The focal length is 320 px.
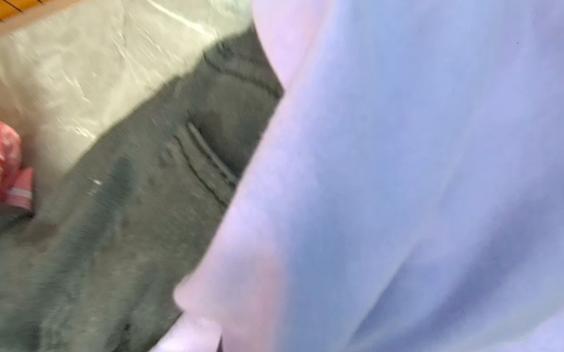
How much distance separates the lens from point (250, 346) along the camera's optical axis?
83mm

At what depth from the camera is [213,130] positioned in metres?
0.137

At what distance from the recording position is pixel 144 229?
0.436 ft

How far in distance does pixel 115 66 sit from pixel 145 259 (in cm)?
21.8

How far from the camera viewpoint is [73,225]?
0.143m

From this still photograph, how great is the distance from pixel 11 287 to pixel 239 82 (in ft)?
0.476

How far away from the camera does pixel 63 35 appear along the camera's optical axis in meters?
0.301

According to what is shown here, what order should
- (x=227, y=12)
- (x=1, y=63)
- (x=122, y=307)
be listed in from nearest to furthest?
(x=122, y=307) < (x=227, y=12) < (x=1, y=63)

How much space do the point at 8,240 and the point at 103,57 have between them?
0.562ft

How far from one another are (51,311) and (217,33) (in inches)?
8.18

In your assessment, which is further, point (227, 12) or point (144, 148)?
point (227, 12)

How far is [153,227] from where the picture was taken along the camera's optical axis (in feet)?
0.432

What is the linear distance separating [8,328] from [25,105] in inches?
10.24

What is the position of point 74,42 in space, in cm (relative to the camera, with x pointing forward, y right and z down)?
(29.5, -21.0, -12.6)

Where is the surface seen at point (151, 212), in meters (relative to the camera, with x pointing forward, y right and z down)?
(0.135, -0.058, 0.015)

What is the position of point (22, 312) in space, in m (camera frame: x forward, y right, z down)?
(0.134, -0.119, 0.058)

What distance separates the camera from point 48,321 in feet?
0.452

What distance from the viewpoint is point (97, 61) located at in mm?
283

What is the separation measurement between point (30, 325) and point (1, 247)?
0.298 ft

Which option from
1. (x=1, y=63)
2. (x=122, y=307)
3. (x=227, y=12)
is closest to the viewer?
(x=122, y=307)

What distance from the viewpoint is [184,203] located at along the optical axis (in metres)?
0.131

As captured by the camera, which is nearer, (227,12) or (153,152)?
(153,152)
